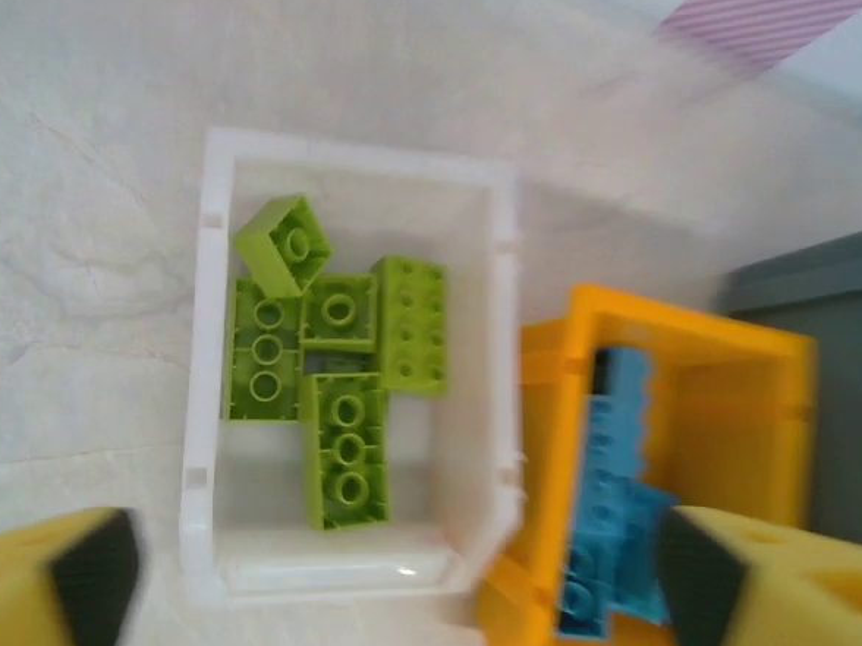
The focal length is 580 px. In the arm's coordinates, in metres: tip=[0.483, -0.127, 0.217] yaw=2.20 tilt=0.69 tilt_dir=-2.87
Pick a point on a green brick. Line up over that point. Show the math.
Green brick: pixel (285, 249)
Spot straight below the gripper: (282, 468)
Offset right in the picture ≈ -0.008 m
Offset up in the picture ≈ 0.090 m
Picture right, in the arm's axes = (cos(yaw), sin(yaw)) = (cos(2.20), sin(2.20)) = (-0.589, 0.808)
Picture up, in the arm's axes = (-sin(yaw), cos(yaw)) = (-0.808, -0.589)
Move = offset right × picture right + offset up × picture up = -0.008 × (-0.589, 0.808) + 0.090 × (-0.808, -0.589) = (-0.068, -0.059) m
New position = tip + move = (0.483, -0.127) + (-0.068, -0.059) = (0.415, -0.186) m
Distance to move = √((-0.068)² + (-0.059)²) = 0.090 m
Lined up before moving (within 0.02 m)? 0.090 ≥ 0.02, so no
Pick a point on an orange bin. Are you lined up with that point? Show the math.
Orange bin: pixel (730, 391)
Spot straight below the gripper: (282, 468)
Offset right in the picture ≈ 0.211 m
Offset up in the picture ≈ 0.035 m
Picture right, in the arm's axes = (cos(yaw), sin(yaw)) = (cos(2.20), sin(2.20)) = (-0.589, 0.808)
Picture up, in the arm's axes = (-sin(yaw), cos(yaw)) = (-0.808, -0.589)
Move = offset right × picture right + offset up × picture up = 0.211 × (-0.589, 0.808) + 0.035 × (-0.808, -0.589) = (-0.153, 0.150) m
New position = tip + move = (0.483, -0.127) + (-0.153, 0.150) = (0.330, 0.023) m
Distance to move = √((-0.153)² + 0.150²) = 0.214 m
Lined up (within 0.02 m)? 0.214 ≥ 0.02, so no
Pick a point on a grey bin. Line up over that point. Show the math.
Grey bin: pixel (808, 290)
Spot straight below the gripper: (282, 468)
Offset right in the picture ≈ 0.244 m
Offset up in the picture ≈ 0.083 m
Picture right, in the arm's axes = (cos(yaw), sin(yaw)) = (cos(2.20), sin(2.20)) = (-0.589, 0.808)
Picture up, in the arm's axes = (-sin(yaw), cos(yaw)) = (-0.808, -0.589)
Move = offset right × picture right + offset up × picture up = 0.244 × (-0.589, 0.808) + 0.083 × (-0.808, -0.589) = (-0.211, 0.148) m
New position = tip + move = (0.483, -0.127) + (-0.211, 0.148) = (0.272, 0.021) m
Distance to move = √((-0.211)² + 0.148²) = 0.258 m
Lined up before moving (within 0.02 m)? 0.258 ≥ 0.02, so no
